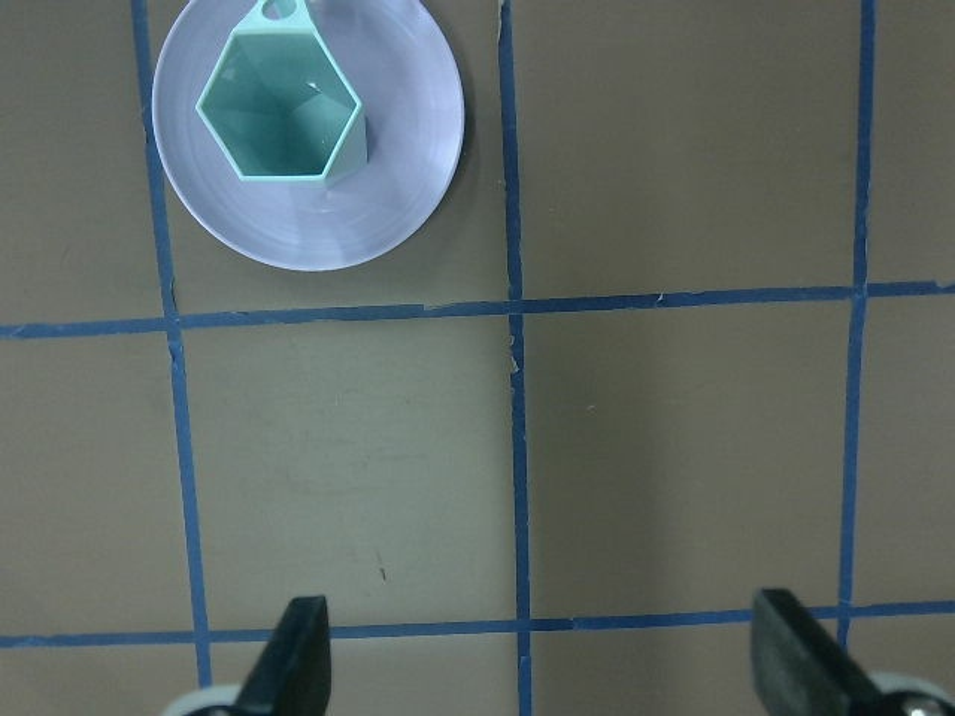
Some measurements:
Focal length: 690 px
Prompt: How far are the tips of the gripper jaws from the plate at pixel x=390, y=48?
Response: Around 406 millimeters

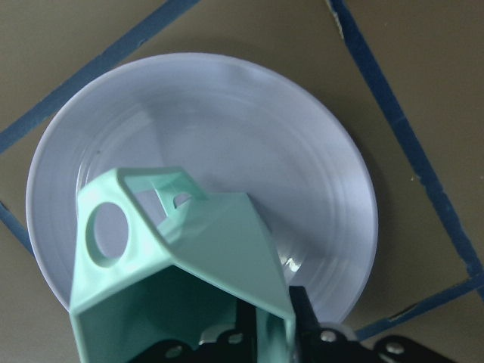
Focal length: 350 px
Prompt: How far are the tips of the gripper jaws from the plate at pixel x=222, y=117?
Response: Around 105 millimeters

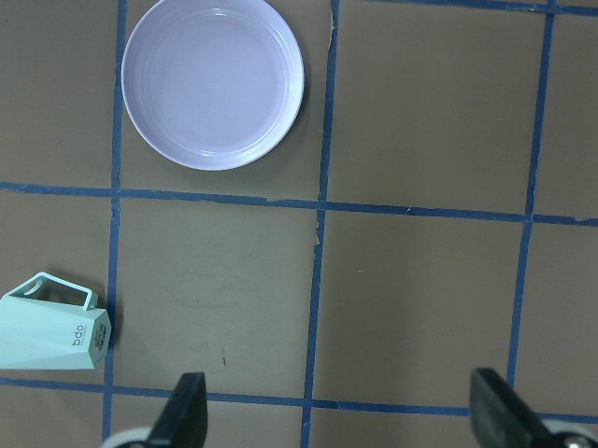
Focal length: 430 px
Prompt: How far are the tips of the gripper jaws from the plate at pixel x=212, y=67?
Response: Around 425 millimeters

